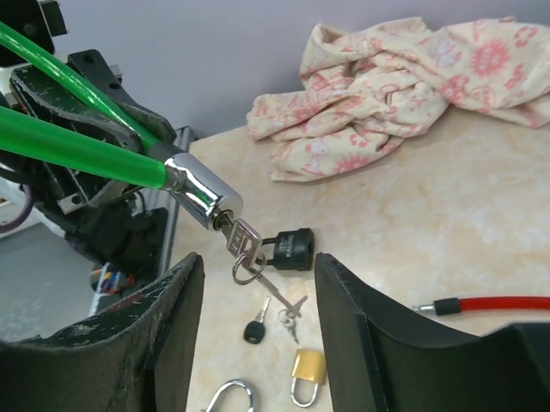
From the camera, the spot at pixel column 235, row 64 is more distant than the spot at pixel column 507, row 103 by 20 cm.
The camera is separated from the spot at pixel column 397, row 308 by 9 cm.
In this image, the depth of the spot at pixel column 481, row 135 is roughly 51 cm.
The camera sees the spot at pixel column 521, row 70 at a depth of 48 cm.
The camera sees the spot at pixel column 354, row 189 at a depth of 54 cm.
